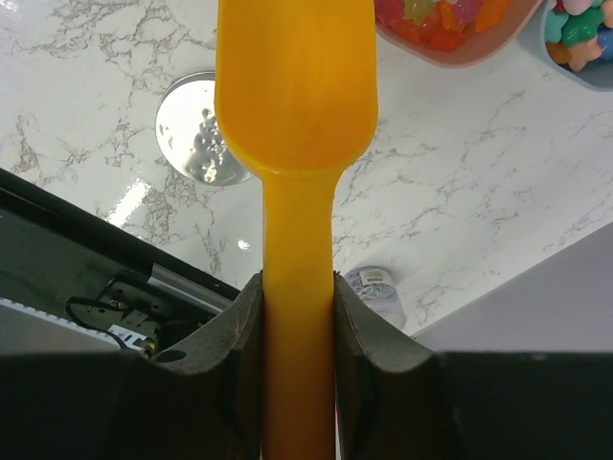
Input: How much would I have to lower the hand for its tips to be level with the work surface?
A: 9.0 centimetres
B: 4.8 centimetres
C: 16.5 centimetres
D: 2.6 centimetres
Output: C
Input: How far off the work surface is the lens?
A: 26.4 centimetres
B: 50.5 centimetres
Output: A
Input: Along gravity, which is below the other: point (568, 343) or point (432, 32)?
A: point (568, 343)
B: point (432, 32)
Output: B
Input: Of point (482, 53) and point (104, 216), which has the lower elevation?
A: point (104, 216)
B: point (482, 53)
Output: A
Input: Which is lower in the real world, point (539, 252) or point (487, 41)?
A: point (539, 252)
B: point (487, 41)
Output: A
